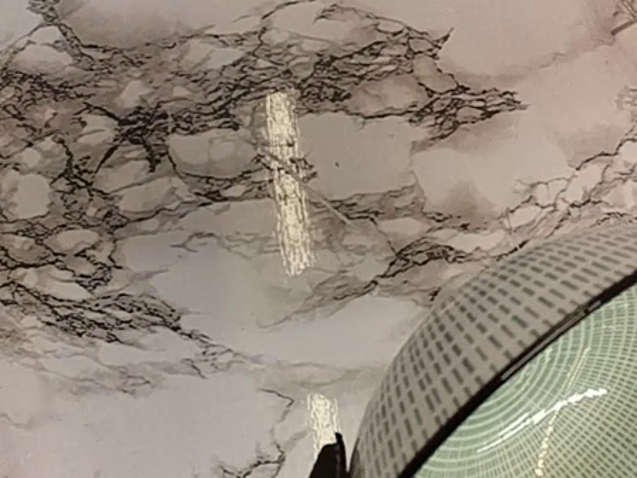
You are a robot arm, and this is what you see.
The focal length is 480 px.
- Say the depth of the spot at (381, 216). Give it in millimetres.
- roughly 220 mm
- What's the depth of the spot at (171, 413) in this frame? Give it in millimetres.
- roughly 202 mm
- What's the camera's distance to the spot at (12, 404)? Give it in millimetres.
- roughly 191 mm
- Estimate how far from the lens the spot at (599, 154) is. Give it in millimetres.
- roughly 242 mm
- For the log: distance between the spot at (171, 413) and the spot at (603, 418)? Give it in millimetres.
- roughly 174 mm
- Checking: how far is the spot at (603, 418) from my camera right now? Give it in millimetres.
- roughly 118 mm
